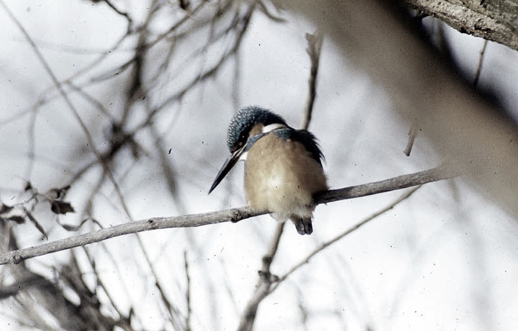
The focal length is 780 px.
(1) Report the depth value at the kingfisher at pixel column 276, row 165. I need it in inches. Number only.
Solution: 22.6
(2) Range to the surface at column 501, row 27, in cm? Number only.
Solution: 40.8
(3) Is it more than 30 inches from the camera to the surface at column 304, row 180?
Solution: no
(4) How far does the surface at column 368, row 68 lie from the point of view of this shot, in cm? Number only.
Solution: 34.0
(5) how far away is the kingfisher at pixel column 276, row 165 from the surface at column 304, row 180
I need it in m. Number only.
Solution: 0.025
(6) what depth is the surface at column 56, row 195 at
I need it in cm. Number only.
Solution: 70.8
